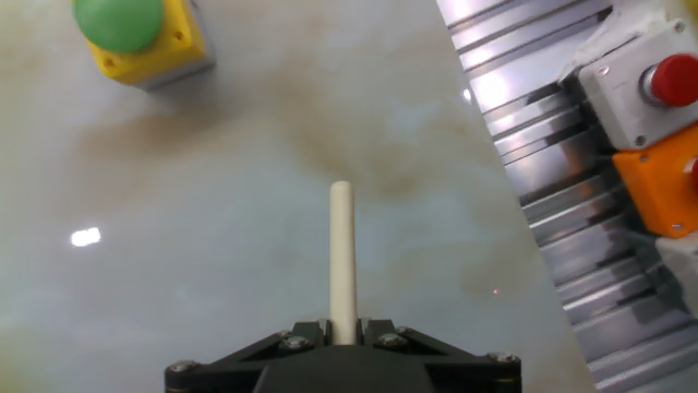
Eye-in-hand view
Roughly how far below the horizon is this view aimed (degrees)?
85
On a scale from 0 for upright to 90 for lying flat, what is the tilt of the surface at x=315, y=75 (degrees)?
90
